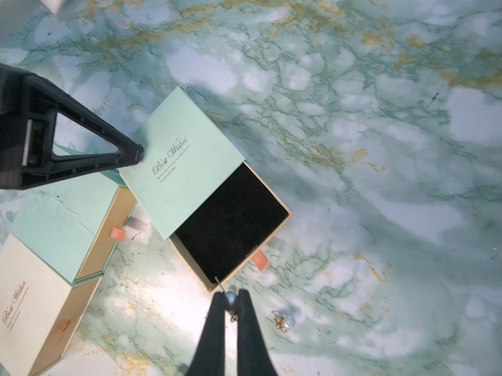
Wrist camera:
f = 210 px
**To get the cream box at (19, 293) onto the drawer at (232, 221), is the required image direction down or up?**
up

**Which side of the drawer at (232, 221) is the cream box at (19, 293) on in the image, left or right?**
left

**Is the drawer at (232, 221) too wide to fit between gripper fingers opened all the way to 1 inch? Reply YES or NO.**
YES

